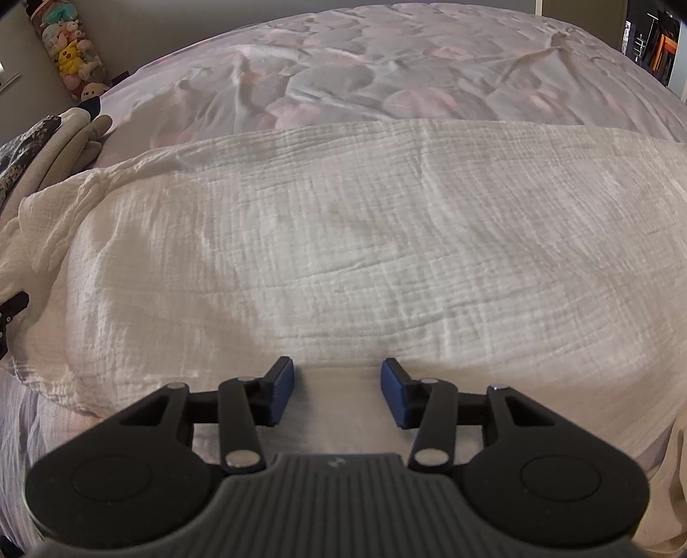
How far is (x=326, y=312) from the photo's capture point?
0.593 feet

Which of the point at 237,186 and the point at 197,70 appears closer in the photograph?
the point at 237,186

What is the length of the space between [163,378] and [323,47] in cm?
54.1

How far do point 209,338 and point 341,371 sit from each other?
7.7 cm

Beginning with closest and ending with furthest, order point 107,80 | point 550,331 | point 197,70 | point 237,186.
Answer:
1. point 550,331
2. point 237,186
3. point 197,70
4. point 107,80

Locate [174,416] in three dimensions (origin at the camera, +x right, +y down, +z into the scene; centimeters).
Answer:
(-4.1, 3.2, 6.8)

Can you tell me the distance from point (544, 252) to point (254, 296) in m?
0.18

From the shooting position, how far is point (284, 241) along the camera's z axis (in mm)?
208

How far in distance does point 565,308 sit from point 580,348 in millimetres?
25

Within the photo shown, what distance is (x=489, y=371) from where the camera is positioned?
0.14 metres

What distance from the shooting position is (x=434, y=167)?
21.6 cm

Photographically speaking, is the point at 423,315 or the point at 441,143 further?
the point at 441,143

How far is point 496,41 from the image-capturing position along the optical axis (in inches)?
15.17

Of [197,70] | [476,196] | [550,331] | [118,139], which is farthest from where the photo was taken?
[197,70]

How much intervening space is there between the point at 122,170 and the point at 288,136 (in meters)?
0.17

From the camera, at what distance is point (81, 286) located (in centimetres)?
19.5

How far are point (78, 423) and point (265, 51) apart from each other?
61.6 cm

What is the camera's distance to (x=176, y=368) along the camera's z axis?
15.8 cm

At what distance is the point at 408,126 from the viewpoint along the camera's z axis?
0.23m

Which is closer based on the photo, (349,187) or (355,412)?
(355,412)

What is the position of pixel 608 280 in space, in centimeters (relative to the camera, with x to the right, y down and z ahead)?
(16.9, -0.5, 14.7)

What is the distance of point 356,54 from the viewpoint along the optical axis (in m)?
0.39

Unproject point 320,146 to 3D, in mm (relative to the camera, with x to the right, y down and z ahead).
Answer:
(-15, -114, 240)
